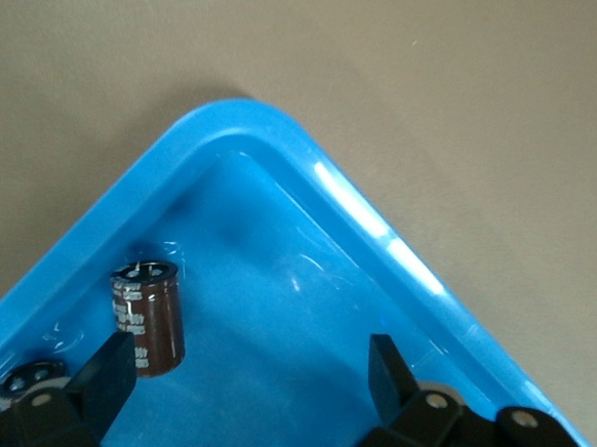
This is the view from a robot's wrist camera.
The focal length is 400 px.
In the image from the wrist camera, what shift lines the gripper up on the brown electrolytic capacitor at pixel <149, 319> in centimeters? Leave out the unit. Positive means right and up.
-4.4, 1.4

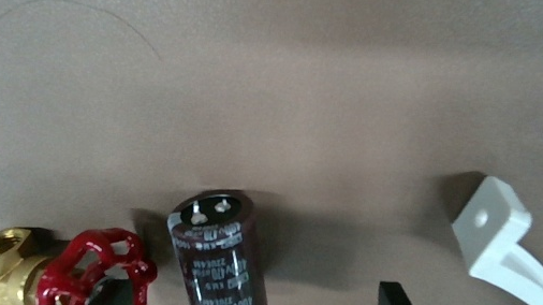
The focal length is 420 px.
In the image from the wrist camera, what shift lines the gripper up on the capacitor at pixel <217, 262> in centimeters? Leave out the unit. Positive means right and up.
-1.1, 2.6

